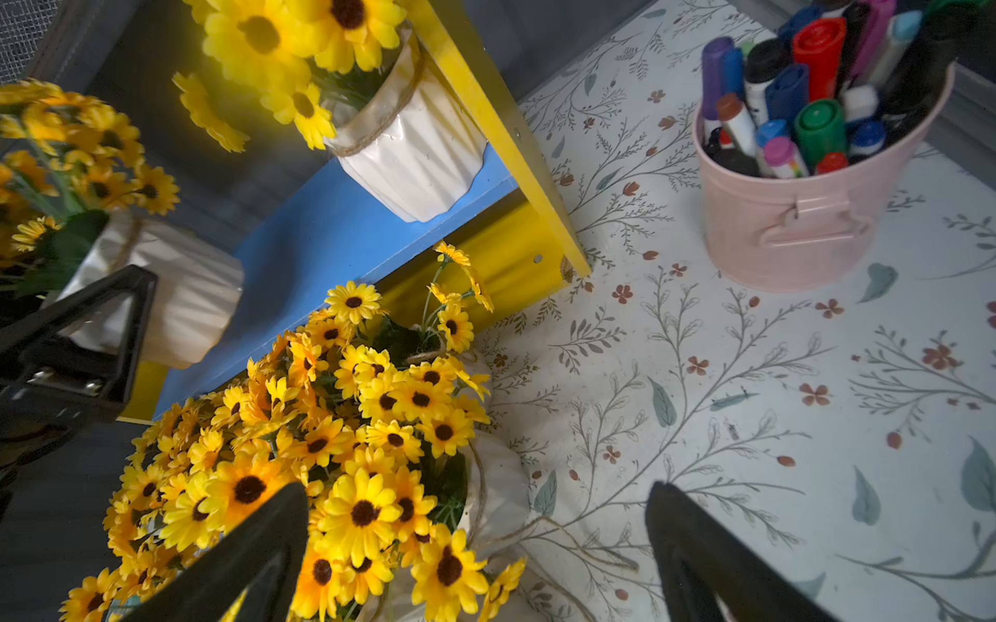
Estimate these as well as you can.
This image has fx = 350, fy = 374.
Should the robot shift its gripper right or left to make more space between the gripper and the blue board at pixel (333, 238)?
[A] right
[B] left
A
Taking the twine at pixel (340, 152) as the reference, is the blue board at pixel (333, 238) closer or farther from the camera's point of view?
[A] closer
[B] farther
B
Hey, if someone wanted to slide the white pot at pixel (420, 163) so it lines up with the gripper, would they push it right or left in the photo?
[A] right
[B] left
A
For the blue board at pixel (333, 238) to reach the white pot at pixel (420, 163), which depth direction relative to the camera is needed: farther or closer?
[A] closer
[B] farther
A
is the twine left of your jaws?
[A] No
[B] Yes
B
